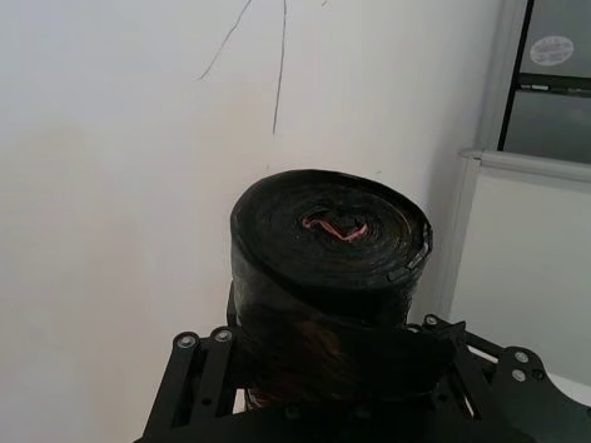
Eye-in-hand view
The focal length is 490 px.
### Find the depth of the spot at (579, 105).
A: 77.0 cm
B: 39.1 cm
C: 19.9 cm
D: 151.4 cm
A

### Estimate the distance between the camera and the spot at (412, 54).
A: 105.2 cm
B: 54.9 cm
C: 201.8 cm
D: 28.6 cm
B

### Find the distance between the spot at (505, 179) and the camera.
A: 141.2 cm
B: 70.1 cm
B

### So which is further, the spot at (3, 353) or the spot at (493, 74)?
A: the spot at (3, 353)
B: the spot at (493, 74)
B

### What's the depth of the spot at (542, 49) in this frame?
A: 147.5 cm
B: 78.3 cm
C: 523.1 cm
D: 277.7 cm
B

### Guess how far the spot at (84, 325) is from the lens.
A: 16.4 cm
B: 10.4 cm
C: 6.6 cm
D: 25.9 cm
D

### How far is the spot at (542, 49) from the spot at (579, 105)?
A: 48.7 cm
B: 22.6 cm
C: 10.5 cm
C

